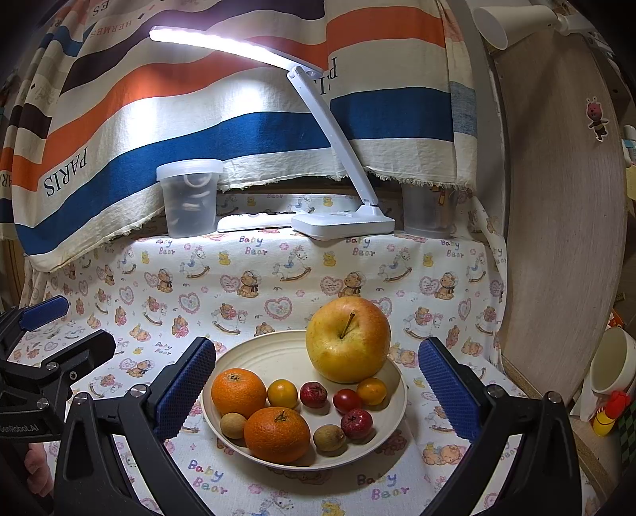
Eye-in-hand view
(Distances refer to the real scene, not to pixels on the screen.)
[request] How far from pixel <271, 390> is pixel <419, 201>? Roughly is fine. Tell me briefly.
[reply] From pixel <419, 201> to pixel <271, 390> it is 298 millimeters.
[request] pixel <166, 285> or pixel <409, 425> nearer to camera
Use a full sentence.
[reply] Weighing pixel <166, 285> against pixel <409, 425> for camera distance, the nearer is pixel <409, 425>.
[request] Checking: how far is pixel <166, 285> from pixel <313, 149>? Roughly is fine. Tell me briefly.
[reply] Straight-line distance, pixel <166, 285> to pixel <313, 149>: 318 millimeters.
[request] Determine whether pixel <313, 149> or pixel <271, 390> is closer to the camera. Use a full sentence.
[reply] Measured from the camera, the closer of pixel <313, 149> and pixel <271, 390> is pixel <271, 390>.
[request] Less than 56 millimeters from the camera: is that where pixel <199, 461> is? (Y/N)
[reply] N.
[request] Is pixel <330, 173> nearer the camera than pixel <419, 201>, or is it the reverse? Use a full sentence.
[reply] Measured from the camera, the closer of pixel <330, 173> and pixel <419, 201> is pixel <419, 201>.
